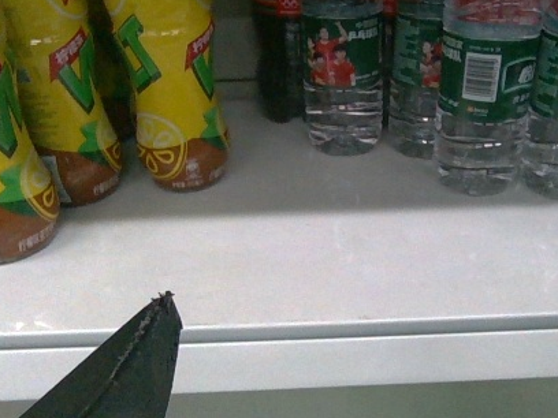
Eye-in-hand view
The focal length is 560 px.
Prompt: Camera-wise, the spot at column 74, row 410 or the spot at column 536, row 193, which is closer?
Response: The spot at column 74, row 410

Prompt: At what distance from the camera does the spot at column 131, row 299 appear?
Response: Approximately 32.4 centimeters

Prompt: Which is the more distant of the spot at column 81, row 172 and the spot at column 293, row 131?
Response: The spot at column 293, row 131

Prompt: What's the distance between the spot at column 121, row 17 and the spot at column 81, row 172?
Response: Approximately 11.0 centimeters

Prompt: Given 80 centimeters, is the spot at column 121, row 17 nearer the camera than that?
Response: Yep

